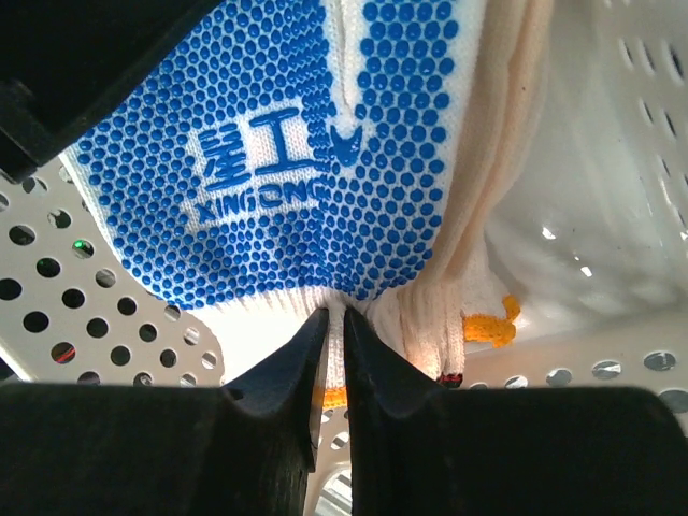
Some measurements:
viewer distance to the orange cuff at (489, 324) ... 15.0 cm
the point at (104, 83)-the point at (614, 54) closer to camera ... The point at (104, 83)
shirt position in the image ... Not in frame
